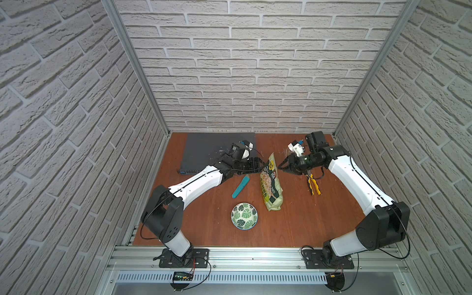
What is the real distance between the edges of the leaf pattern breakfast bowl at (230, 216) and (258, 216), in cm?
12.8
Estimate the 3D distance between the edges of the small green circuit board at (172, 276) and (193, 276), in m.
0.090
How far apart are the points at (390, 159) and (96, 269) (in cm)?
130.5
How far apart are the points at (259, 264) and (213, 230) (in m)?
0.245
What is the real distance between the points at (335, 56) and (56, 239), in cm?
128.9
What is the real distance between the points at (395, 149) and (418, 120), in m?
0.149
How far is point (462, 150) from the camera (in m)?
0.541
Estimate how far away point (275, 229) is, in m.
0.834
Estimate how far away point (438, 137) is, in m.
0.607
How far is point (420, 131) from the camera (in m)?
0.671
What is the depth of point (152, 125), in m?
1.096
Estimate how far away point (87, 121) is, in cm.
62.4
